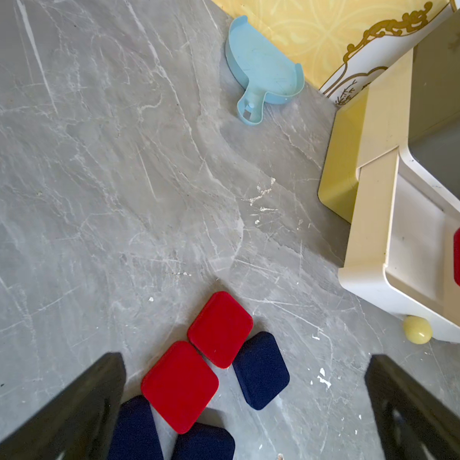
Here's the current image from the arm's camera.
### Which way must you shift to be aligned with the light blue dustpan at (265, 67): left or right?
Right.

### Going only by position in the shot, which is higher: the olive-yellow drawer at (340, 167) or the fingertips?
In the shot, the olive-yellow drawer at (340, 167) appears higher than the fingertips.

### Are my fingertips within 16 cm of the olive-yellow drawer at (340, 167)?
Nope

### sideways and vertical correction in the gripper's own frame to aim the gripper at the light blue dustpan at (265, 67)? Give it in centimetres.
The gripper should go 3.9 cm right and 11.0 cm up.

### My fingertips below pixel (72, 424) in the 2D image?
Nope.

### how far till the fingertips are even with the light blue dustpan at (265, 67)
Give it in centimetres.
It's 42.1 cm.

